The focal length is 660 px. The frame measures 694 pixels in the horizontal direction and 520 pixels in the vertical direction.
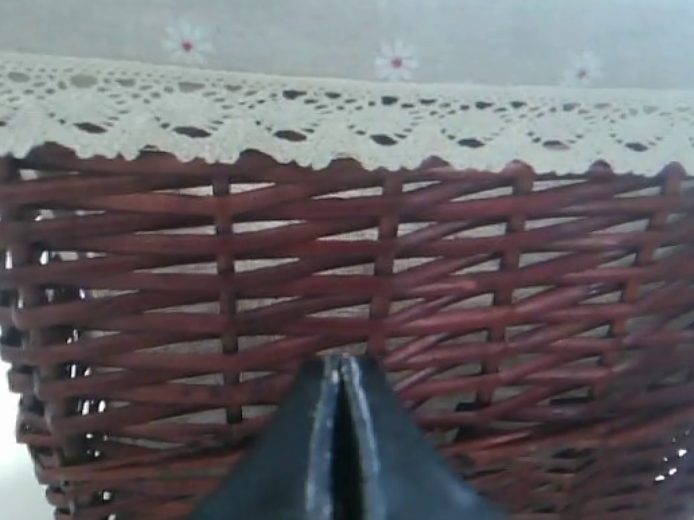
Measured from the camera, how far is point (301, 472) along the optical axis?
8.0cm

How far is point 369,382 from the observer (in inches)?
4.12

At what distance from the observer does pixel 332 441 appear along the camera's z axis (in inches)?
3.67

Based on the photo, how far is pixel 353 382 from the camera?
0.104 m

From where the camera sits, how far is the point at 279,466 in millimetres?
81

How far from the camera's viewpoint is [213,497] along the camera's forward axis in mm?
75

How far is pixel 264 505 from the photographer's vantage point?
0.073 m

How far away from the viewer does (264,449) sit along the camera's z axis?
8.6cm

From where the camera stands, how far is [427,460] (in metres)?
0.084
